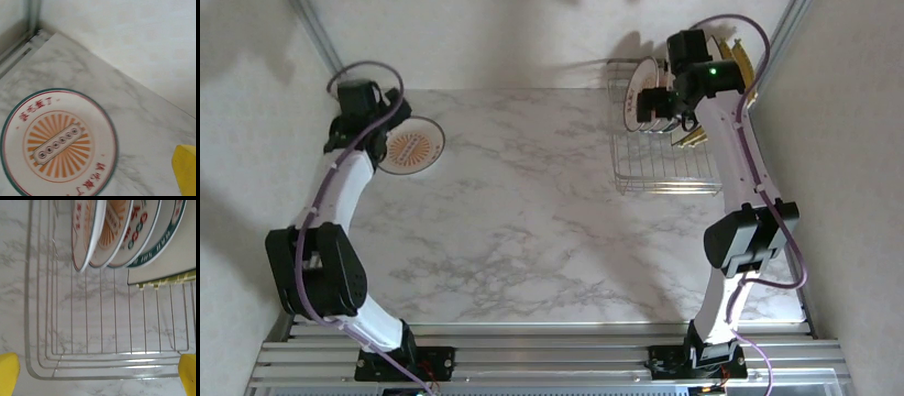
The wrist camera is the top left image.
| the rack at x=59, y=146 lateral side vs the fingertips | left |
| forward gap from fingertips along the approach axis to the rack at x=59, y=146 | 165 millimetres |
